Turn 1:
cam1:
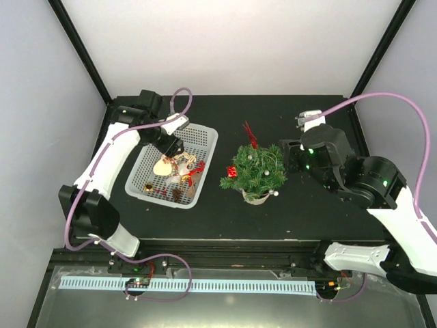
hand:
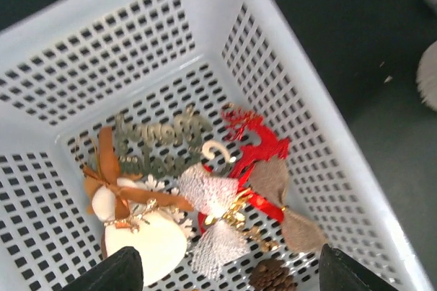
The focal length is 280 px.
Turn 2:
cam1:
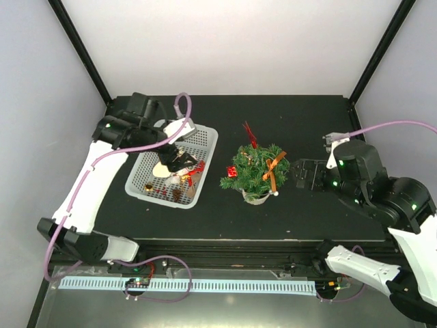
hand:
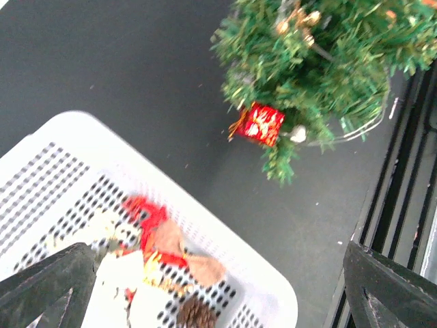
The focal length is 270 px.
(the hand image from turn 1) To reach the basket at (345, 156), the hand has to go right.
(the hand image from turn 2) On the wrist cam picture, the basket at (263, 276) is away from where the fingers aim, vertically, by 148 millimetres down.
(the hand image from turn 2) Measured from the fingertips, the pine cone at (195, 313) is 271 millimetres away.
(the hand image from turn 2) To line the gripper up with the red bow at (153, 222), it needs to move 90 millimetres left.
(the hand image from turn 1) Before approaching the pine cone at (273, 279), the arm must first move 37 millimetres right and 140 millimetres down.
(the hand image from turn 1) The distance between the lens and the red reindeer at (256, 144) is 293 millimetres.
